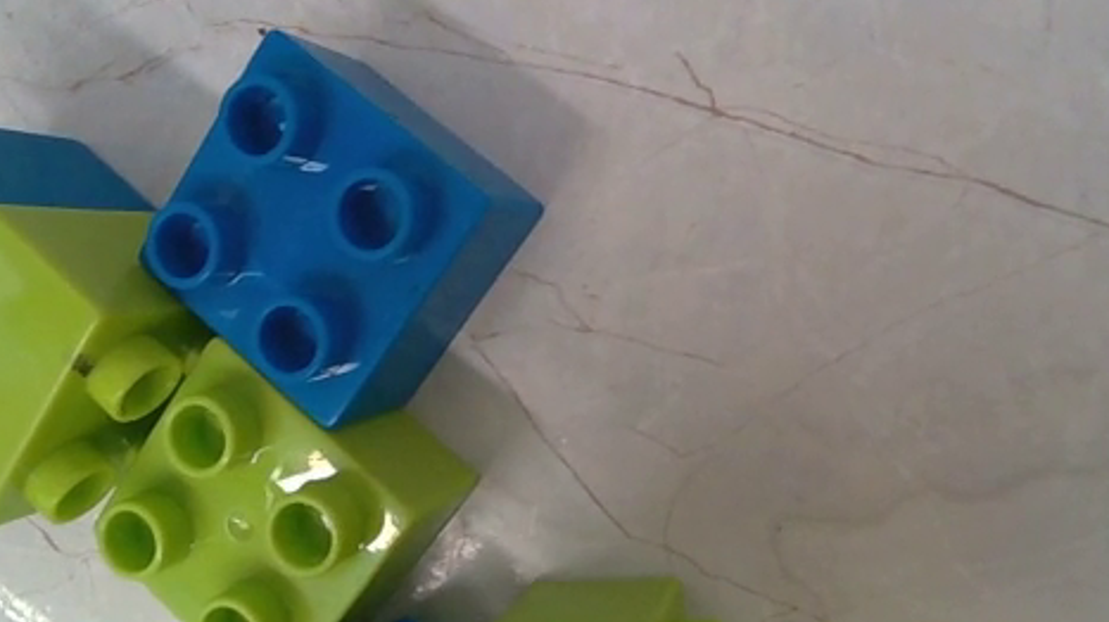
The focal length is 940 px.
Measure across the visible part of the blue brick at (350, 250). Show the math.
Physical span: about 3.5 cm
Endpoints: (203, 144), (457, 328)
Span in pixels = sqrt((457 - 203)^2 + (328 - 144)^2) = 314 px
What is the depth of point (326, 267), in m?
0.099
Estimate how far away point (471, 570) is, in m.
0.120
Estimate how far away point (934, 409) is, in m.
0.102
